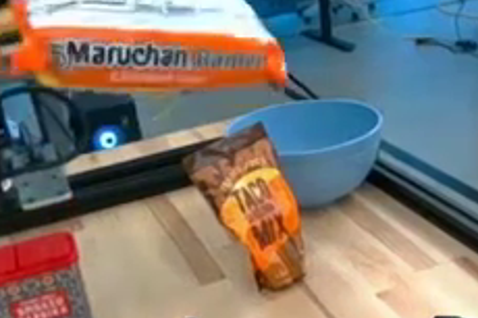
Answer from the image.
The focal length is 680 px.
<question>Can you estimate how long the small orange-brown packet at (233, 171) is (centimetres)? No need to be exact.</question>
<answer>About 12 centimeters.</answer>
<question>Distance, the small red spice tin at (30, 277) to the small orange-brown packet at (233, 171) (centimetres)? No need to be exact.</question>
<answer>Just about 16 centimeters.</answer>
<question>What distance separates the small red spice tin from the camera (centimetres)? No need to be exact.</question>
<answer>That's 44 centimeters.</answer>
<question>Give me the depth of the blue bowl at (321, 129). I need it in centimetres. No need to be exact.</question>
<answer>It's about 70 centimeters away.</answer>
